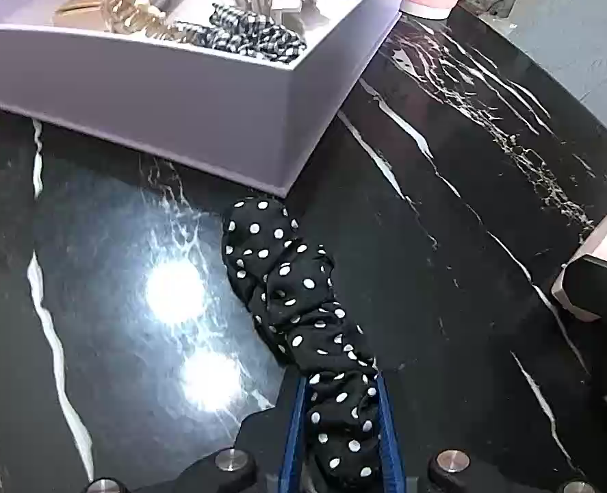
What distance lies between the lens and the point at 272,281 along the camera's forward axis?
12.3cm

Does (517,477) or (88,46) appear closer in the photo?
(517,477)

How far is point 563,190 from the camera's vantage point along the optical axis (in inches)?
7.68

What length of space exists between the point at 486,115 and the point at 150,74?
185 mm

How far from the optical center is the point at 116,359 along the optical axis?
12.6 cm

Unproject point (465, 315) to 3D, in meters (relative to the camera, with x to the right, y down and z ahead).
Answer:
(0.060, 0.026, 0.146)

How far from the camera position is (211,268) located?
0.15 metres

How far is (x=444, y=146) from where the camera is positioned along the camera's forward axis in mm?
200

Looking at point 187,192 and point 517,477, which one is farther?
point 187,192

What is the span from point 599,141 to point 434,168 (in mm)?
154

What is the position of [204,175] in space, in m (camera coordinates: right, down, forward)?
(-0.042, -0.030, 0.173)

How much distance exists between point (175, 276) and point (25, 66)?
0.14 meters

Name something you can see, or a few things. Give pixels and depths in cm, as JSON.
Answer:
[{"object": "open lilac box", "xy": [176, 96], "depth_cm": 14.7}, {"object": "polka-dot scrunchie", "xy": [299, 309], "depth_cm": 11.7}]

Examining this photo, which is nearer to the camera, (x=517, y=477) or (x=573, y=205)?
(x=517, y=477)

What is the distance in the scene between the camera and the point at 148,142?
0.576 ft

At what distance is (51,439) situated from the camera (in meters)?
0.11

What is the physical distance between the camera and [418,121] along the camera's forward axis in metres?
0.21

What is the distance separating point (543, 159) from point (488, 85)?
6.9cm
